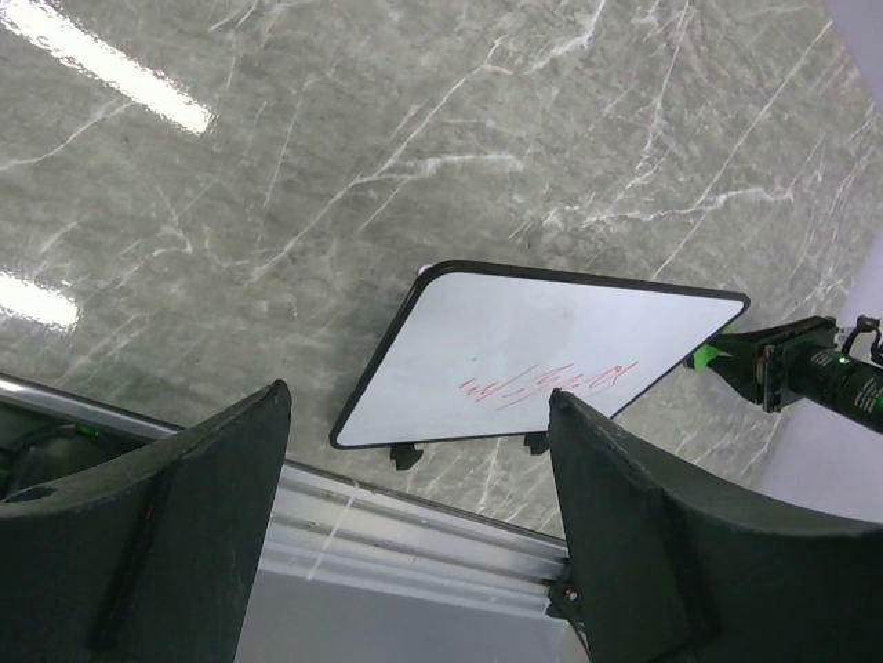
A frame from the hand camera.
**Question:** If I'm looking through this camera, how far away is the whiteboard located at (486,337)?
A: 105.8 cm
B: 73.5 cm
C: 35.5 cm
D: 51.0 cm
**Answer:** C

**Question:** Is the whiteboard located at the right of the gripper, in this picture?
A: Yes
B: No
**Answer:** A

